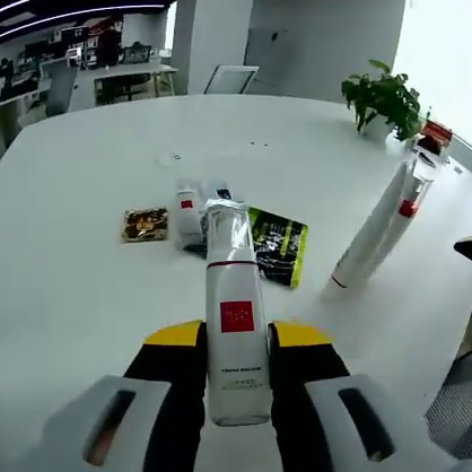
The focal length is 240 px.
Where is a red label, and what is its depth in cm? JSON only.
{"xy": [235, 324], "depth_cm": 9.8}
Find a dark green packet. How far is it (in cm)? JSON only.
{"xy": [278, 244], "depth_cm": 31.8}
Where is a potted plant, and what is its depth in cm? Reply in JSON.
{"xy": [385, 101], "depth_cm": 69.4}
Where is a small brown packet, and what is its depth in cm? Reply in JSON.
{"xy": [143, 223], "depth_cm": 32.4}
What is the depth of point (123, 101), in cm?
291.1
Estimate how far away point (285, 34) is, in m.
2.51
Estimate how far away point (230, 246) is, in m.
0.12
